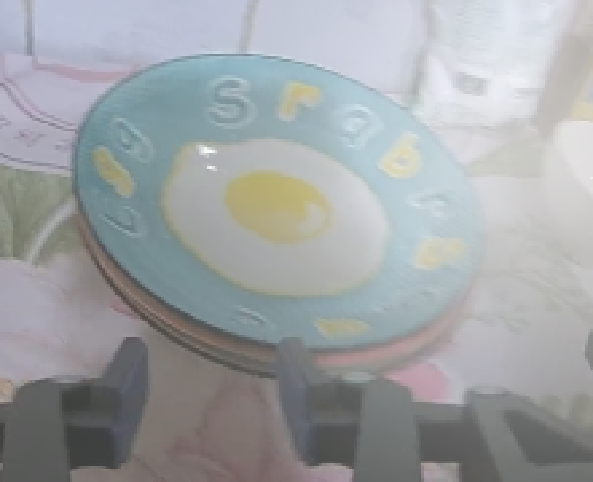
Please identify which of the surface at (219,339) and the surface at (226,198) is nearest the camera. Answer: The surface at (219,339)
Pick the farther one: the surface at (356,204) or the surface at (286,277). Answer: The surface at (356,204)
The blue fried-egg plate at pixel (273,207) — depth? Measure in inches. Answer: Approx. 11.7in
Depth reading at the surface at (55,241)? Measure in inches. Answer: Approx. 10.9in
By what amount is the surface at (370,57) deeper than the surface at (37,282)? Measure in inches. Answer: Approx. 6.9in
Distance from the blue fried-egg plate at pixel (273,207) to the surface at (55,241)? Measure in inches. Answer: Approx. 4.3in
